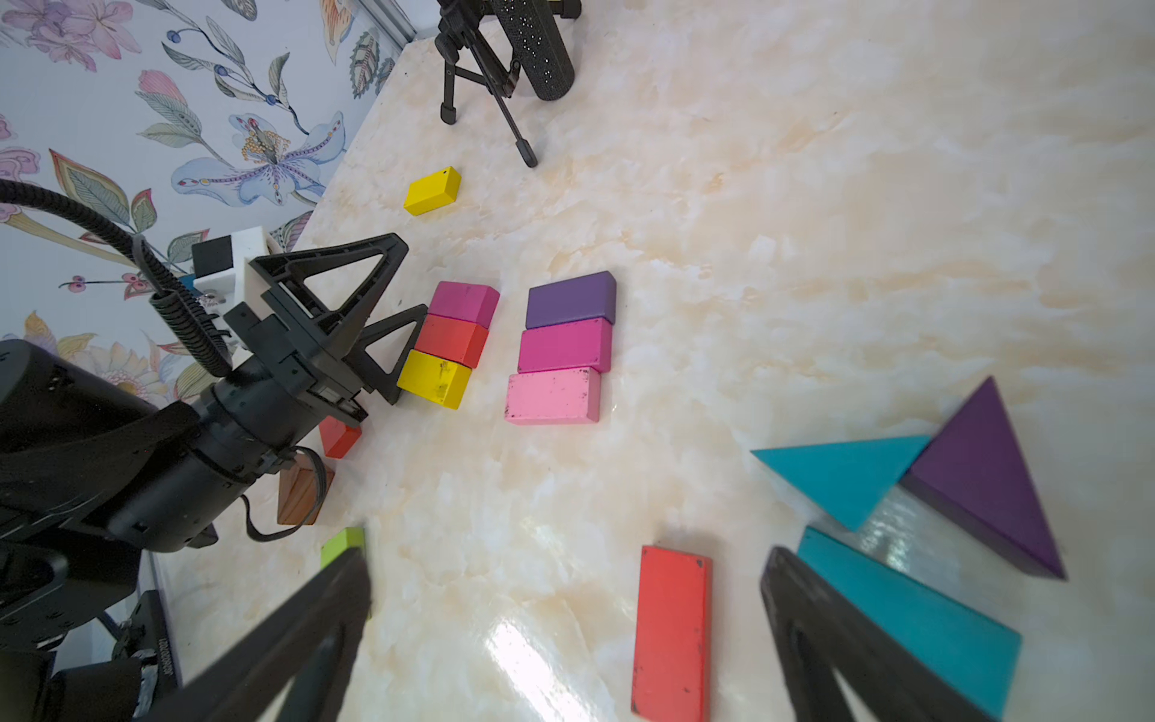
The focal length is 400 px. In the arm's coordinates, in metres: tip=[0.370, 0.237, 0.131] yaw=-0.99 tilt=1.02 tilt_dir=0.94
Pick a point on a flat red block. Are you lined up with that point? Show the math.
Flat red block: pixel (672, 630)
Spot straight below the gripper: (684, 570)
Error right in the image ≈ -0.008 m
Error up in the image ≈ -0.022 m
Image right, in the arm's axes = (cos(yaw), sin(yaw)) = (cos(-0.99), sin(-0.99)) = (0.549, -0.836)
Image up, in the arm's axes = (-sin(yaw), cos(yaw)) = (0.836, 0.549)
Move = error right × image right + error up × image up = -0.008 × (0.549, -0.836) + (-0.022) × (0.836, 0.549) = (-0.023, -0.005) m
Goal = tip + move = (0.370, 0.237) + (-0.023, -0.005) = (0.347, 0.232) m
Distance to move = √((-0.023)² + (-0.005)²) = 0.024 m
Lined up (within 0.02 m)? 0.024 ≥ 0.02, so no
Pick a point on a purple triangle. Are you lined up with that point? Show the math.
Purple triangle: pixel (988, 476)
Spot straight below the gripper: (684, 570)
Error right in the image ≈ 0.104 m
Error up in the image ≈ 0.026 m
Image right, in the arm's axes = (cos(yaw), sin(yaw)) = (cos(-0.99), sin(-0.99)) = (0.549, -0.836)
Image up, in the arm's axes = (-sin(yaw), cos(yaw)) = (0.836, 0.549)
Move = error right × image right + error up × image up = 0.104 × (0.549, -0.836) + 0.026 × (0.836, 0.549) = (0.079, -0.073) m
Goal = tip + move = (0.370, 0.237) + (0.079, -0.073) = (0.449, 0.164) m
Distance to move = √(0.079² + (-0.073)²) = 0.108 m
Lined up (within 0.02 m)? 0.108 ≥ 0.02, so no
